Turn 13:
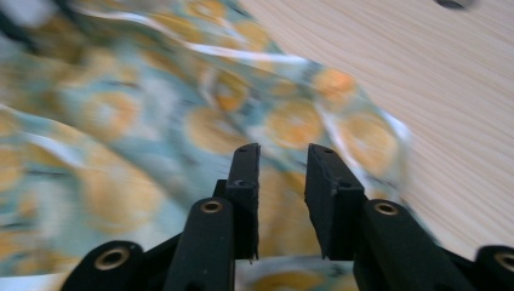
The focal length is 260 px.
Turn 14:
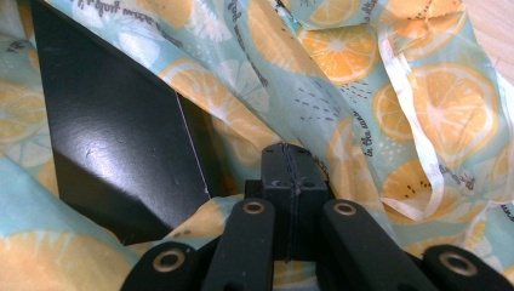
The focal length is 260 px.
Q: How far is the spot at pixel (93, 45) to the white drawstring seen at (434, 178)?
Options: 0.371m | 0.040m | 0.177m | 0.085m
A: 0.177m
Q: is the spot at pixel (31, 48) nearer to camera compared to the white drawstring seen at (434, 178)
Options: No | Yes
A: No
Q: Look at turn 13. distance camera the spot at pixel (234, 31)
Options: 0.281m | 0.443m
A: 0.281m
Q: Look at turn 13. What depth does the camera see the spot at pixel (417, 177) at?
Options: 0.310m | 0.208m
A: 0.208m
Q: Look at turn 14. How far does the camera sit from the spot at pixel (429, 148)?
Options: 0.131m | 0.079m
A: 0.131m
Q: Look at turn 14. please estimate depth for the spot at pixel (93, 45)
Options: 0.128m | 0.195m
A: 0.128m
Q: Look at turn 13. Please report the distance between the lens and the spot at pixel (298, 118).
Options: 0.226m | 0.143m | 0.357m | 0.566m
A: 0.226m
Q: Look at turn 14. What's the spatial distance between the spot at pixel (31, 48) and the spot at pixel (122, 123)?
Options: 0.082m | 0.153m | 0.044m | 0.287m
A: 0.082m
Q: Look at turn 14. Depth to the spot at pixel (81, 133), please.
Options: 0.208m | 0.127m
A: 0.127m
